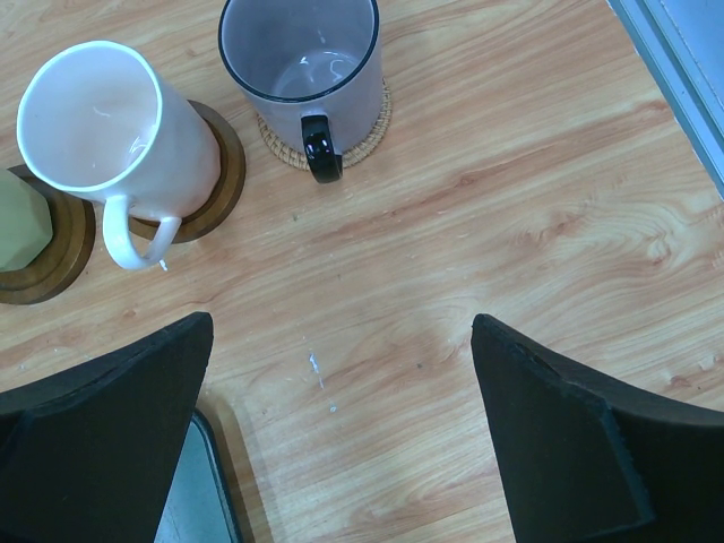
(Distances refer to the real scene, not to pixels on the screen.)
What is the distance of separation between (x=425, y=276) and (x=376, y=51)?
0.143 meters

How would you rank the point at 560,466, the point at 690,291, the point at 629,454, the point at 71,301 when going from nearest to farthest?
the point at 629,454 → the point at 560,466 → the point at 690,291 → the point at 71,301

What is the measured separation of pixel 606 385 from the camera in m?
0.086

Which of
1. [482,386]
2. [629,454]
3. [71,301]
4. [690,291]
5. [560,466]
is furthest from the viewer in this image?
[71,301]

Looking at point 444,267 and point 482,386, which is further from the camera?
point 444,267

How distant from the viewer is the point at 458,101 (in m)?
0.316

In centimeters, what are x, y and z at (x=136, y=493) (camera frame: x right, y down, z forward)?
(-5.1, 5.2, 10.1)

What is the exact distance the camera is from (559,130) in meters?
0.304

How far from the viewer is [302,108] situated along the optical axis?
23.3 cm

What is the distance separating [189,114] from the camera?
0.265 m

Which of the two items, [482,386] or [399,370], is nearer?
[482,386]

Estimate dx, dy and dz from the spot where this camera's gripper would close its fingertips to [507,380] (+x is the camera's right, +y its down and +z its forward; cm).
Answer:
(4.6, 1.0, -3.4)

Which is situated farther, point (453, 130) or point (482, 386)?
point (453, 130)

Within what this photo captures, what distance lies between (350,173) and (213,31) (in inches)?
6.62

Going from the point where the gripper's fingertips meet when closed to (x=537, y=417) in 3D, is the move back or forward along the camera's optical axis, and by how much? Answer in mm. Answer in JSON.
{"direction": "back", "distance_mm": 52}

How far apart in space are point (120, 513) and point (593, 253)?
0.955 feet

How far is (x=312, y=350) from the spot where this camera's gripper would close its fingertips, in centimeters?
16.0

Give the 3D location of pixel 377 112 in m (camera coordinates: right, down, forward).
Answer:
(0.013, -0.106, 0.300)

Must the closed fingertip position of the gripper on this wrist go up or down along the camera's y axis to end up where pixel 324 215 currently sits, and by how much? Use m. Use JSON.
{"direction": "up", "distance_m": 0.058}

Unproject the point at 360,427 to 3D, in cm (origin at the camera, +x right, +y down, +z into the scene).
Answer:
(0.1, 10.5, 29.1)

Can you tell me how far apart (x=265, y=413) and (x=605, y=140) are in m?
0.299

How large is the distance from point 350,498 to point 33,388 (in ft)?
0.802

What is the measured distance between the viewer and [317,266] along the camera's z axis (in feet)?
1.020

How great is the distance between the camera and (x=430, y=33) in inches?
12.88

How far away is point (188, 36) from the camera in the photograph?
1.156ft

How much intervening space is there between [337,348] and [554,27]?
0.278m

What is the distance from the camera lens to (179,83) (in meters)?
0.347
